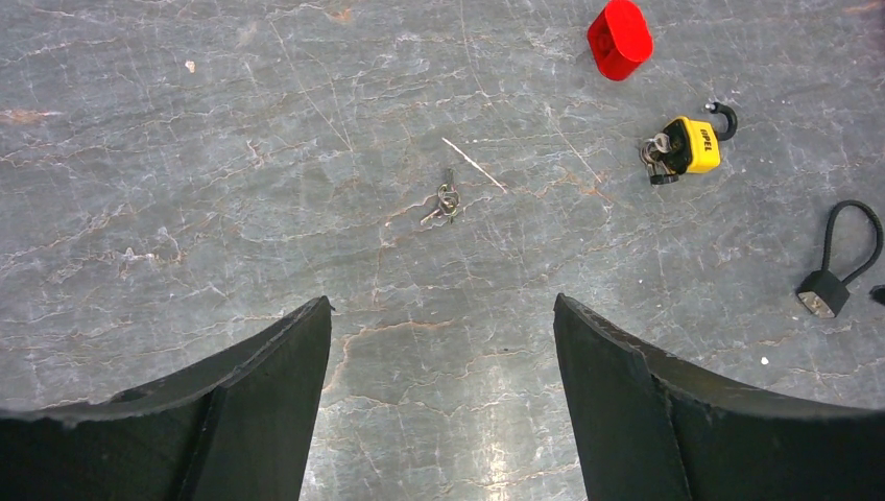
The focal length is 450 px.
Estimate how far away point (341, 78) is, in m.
0.365
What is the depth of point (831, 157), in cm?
45.9
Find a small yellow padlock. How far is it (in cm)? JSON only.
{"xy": [680, 151], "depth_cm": 39.5}
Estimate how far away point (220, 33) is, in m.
0.351
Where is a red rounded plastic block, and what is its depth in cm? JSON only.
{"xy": [619, 37], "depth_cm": 39.2}
